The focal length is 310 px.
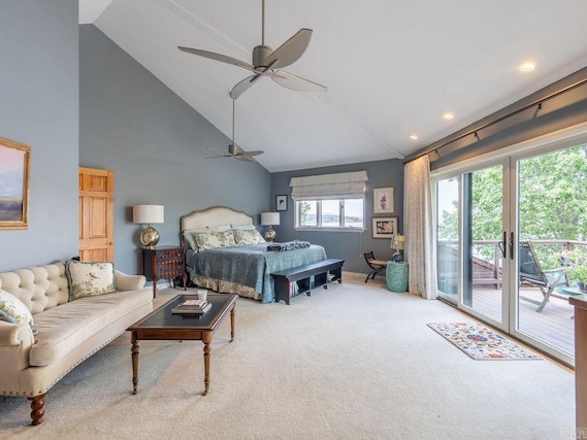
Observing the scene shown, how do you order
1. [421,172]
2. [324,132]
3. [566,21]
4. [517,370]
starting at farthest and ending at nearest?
[324,132], [421,172], [517,370], [566,21]

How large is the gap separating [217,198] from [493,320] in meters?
5.33

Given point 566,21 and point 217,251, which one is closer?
point 566,21

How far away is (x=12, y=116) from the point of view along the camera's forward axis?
9.18ft

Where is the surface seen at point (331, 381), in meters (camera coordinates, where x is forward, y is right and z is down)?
(2.41, 0.30, 1.27)

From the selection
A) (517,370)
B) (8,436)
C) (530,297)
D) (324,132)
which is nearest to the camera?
(8,436)

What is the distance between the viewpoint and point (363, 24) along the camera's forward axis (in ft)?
9.60

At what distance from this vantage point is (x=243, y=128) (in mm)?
6385

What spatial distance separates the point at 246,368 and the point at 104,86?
4756mm

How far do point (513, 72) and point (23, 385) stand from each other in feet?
14.6

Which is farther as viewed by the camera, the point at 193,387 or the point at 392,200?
the point at 392,200

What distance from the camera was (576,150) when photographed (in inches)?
103

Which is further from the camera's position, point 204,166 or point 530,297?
point 204,166

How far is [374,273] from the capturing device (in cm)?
613

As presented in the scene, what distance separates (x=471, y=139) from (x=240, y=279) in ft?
12.5

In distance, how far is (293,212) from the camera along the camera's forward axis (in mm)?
7770

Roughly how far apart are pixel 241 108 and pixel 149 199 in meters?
2.37

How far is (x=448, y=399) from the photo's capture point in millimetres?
2168

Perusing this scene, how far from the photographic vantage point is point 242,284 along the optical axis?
16.1 ft

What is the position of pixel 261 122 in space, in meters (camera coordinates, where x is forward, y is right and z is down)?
(6.01, -0.63, -1.92)

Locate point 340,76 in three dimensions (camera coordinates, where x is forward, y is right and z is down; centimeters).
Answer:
(389, 60, -182)

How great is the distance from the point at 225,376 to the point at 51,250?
93.8 inches

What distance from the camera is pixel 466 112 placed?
12.0 feet
